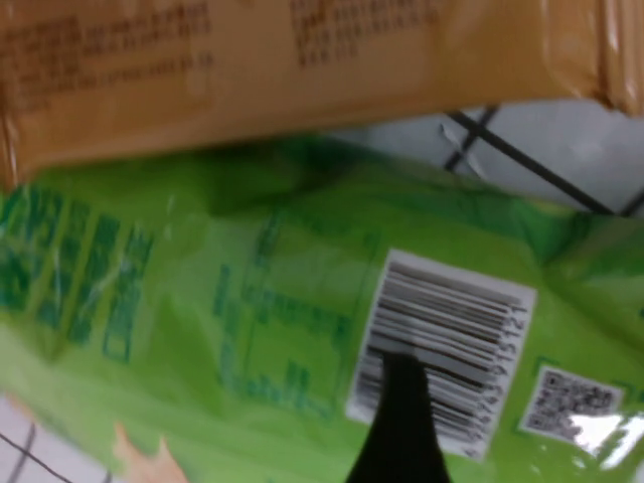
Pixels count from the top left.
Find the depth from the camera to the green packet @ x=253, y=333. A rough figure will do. about 0.13 meters
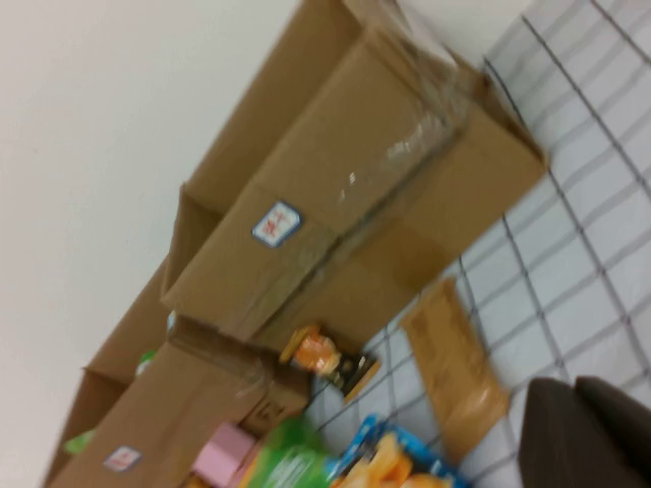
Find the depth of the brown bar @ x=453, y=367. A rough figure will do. about 0.44 meters
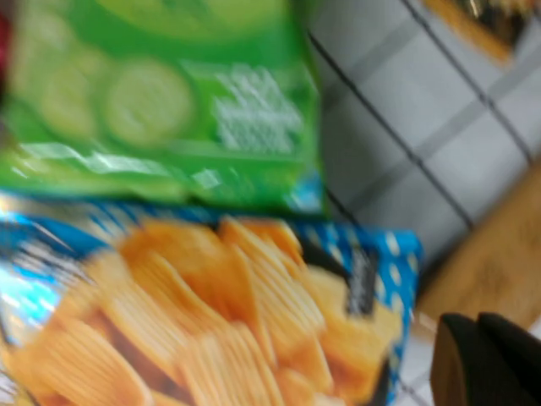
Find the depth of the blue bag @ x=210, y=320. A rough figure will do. about 0.19 meters
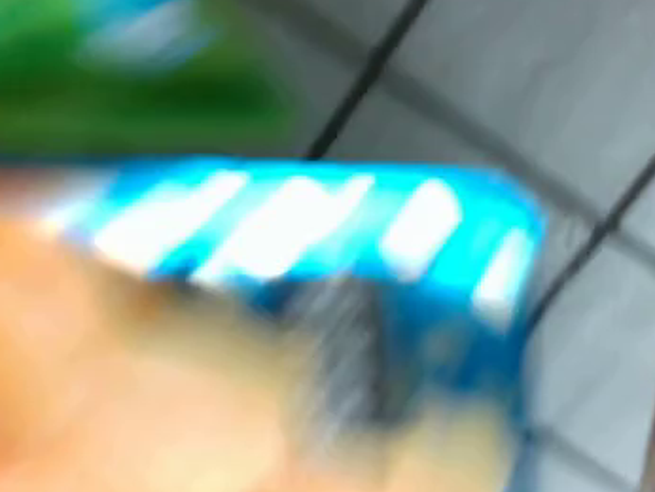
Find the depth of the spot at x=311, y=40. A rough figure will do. about 0.20 meters
